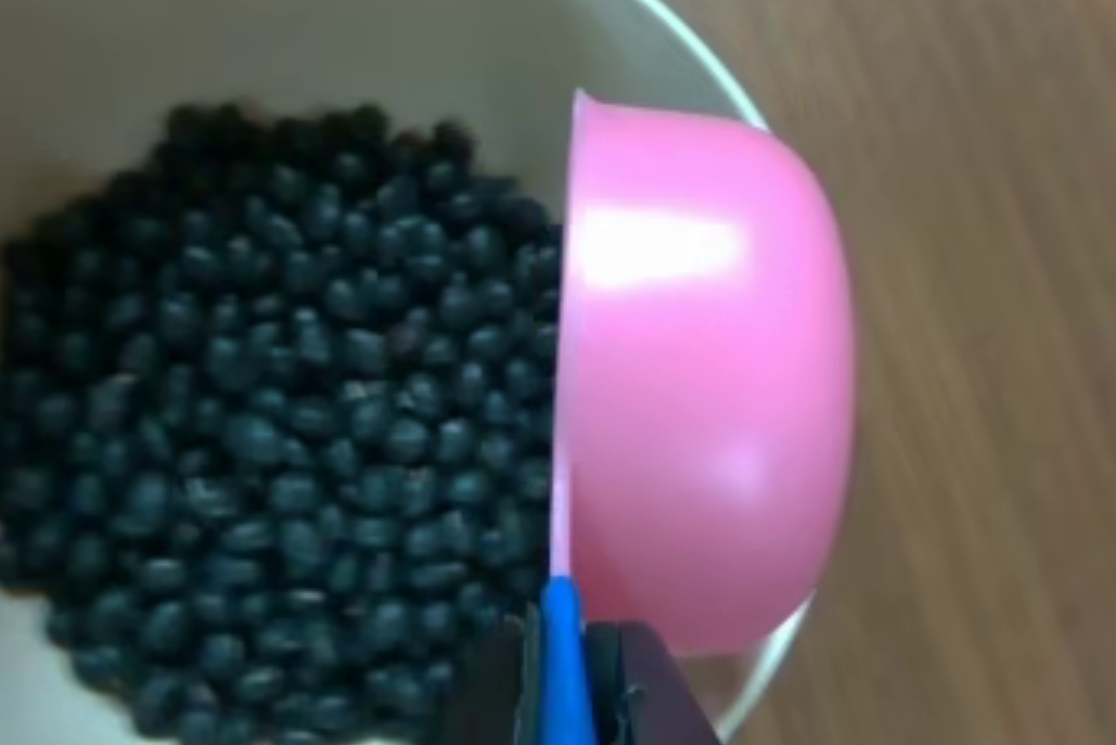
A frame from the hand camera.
[INFO] longest side of the pink scoop near (704, 343) (cm): 7
[INFO] the pink scoop near (704, 343) range from camera (cm): 12
